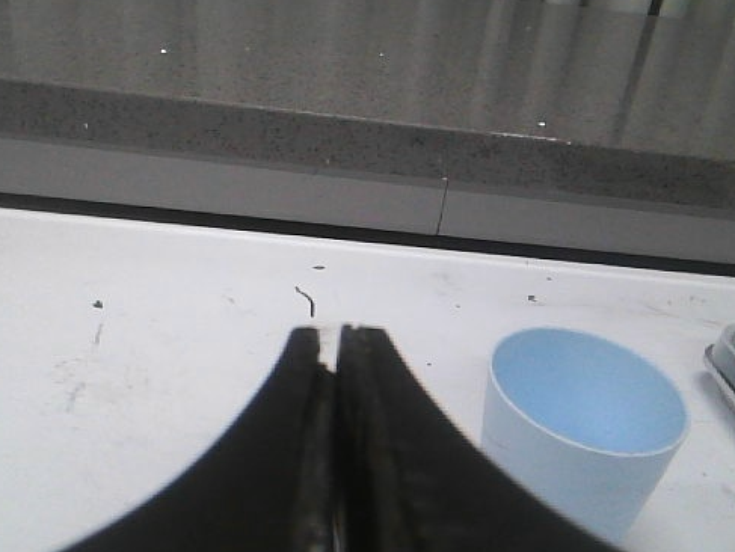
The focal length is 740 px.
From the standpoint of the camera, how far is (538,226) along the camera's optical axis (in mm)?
565

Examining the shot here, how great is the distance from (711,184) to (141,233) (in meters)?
0.409

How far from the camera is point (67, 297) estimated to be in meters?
0.440

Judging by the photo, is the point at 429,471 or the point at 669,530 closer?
the point at 429,471

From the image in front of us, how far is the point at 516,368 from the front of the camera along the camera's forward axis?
0.322 metres

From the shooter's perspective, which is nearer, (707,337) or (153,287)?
(153,287)

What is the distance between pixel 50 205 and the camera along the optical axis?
535mm

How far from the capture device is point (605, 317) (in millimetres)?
507

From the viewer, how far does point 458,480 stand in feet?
0.256

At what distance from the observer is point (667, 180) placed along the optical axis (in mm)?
537

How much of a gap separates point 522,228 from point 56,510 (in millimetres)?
377

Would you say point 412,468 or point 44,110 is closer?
point 412,468

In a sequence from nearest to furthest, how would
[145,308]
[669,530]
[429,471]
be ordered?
[429,471] < [669,530] < [145,308]

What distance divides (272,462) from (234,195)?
47.3cm

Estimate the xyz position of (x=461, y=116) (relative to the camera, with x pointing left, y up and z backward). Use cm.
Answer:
(-6.9, 11.7, -53.7)

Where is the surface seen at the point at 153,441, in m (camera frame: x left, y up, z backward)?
(0.100, -0.077, -0.351)

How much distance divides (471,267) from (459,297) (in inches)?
1.84

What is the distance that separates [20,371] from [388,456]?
1.138 feet

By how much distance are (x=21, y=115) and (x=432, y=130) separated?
282 mm

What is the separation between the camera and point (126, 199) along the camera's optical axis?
21.17 inches

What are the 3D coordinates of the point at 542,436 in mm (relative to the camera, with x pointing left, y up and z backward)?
(-62, -57, -272)

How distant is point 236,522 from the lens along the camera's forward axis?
68mm

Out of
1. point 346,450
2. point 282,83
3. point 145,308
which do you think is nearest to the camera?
point 346,450
